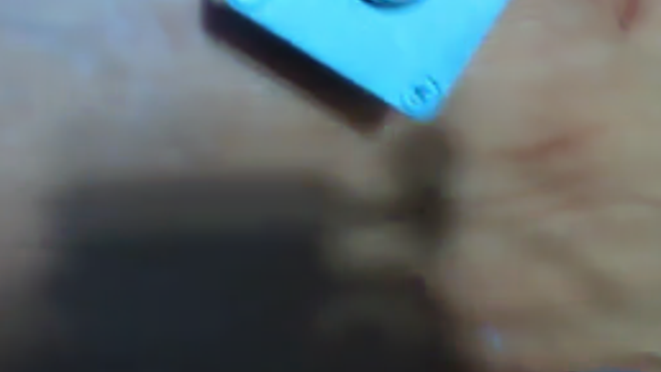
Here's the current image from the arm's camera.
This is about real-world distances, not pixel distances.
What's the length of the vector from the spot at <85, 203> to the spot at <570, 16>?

191mm

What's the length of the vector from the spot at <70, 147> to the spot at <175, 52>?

51mm

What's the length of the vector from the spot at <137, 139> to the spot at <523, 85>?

145mm

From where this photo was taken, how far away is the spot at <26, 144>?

405mm

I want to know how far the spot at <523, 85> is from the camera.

437mm

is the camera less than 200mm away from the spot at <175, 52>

No

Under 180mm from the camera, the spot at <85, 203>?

No

